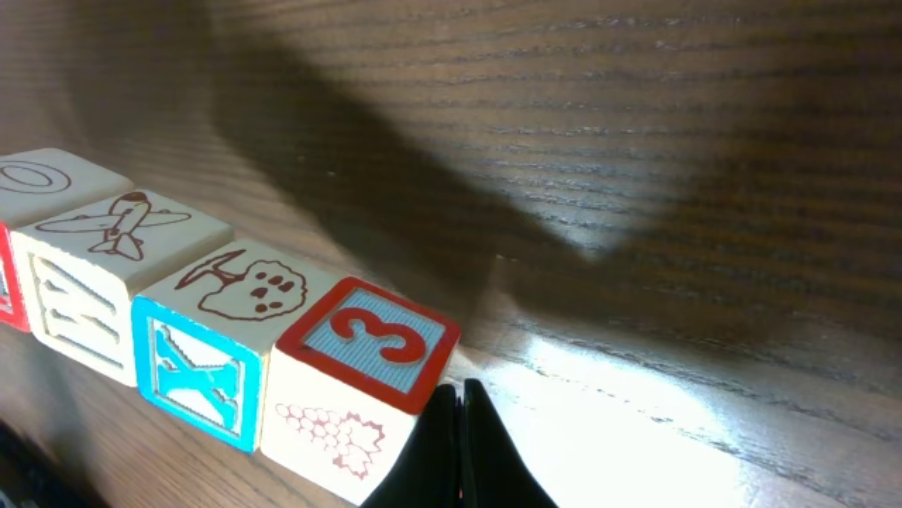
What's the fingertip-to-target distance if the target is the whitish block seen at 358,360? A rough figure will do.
approx. 0.02 metres

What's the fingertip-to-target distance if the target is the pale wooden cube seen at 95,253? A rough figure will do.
approx. 0.09 metres

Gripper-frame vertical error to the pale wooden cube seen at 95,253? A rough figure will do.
up: 0.03 metres

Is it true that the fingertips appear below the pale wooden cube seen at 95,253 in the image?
yes

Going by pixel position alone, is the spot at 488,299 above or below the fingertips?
above

